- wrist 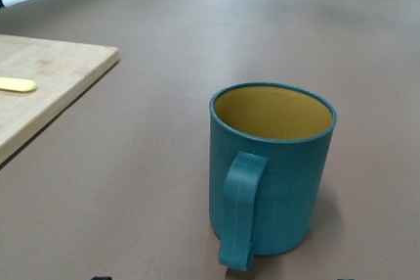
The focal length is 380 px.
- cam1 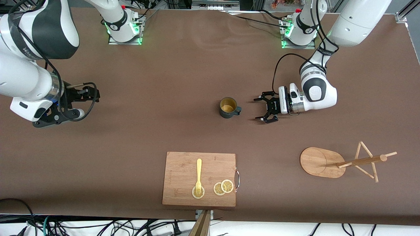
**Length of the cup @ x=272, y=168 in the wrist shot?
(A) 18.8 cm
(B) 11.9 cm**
(B) 11.9 cm

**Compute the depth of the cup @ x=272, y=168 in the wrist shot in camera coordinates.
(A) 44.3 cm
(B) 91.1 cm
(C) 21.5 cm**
(C) 21.5 cm

